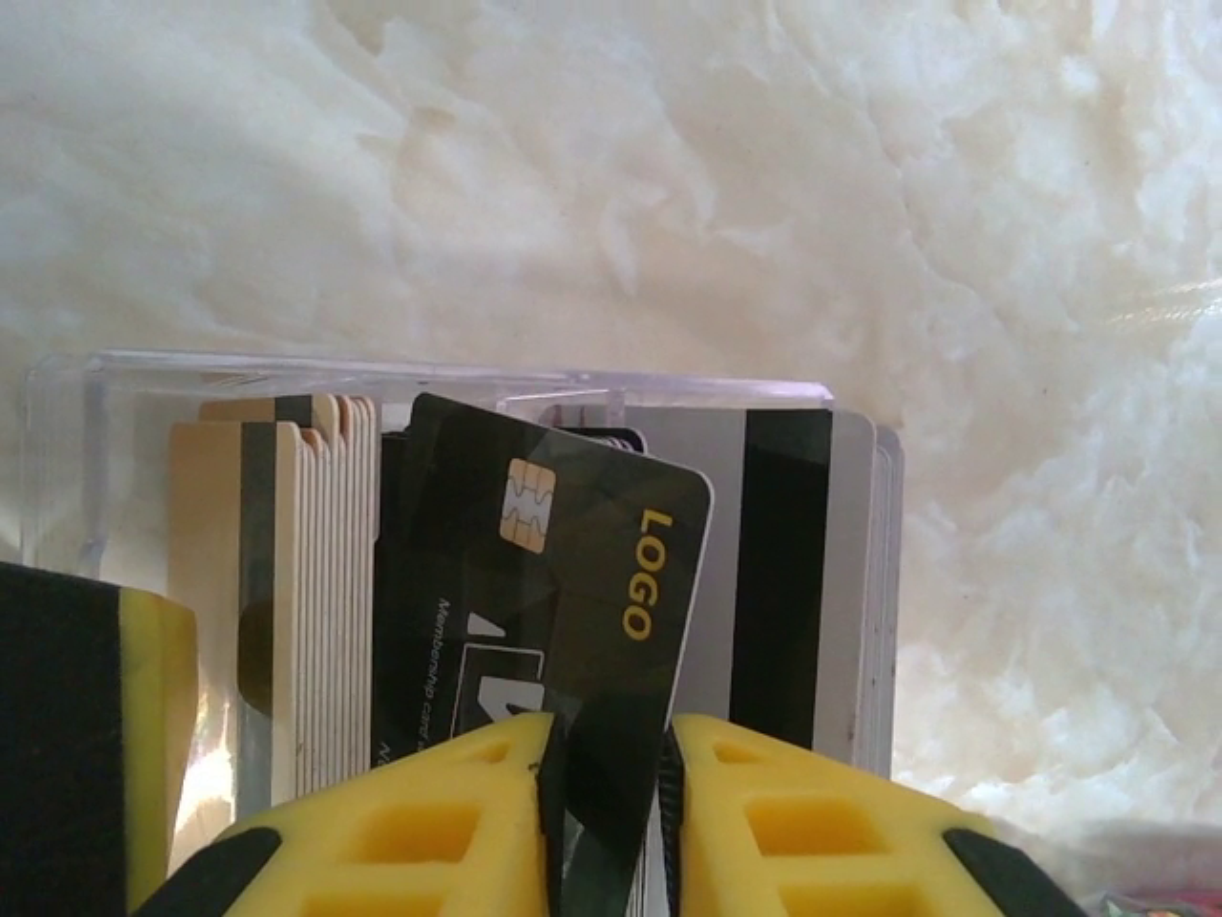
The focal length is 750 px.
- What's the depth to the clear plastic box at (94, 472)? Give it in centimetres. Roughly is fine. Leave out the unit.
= 13
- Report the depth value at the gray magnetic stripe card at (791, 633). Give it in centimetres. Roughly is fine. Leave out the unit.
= 11
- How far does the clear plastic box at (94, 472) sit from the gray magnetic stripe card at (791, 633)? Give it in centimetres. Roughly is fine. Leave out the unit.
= 12
